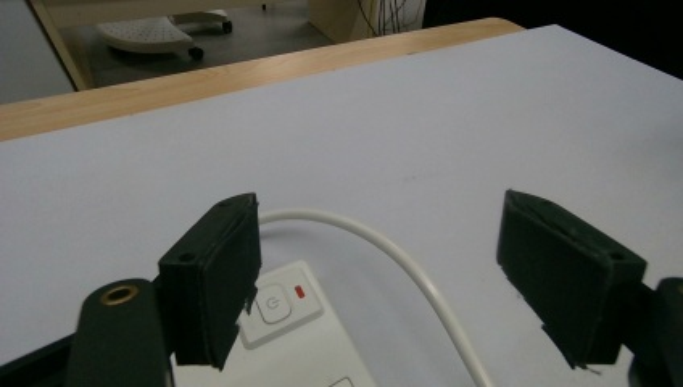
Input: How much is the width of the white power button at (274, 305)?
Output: 1.4 cm.
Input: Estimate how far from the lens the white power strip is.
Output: 15.1 cm.
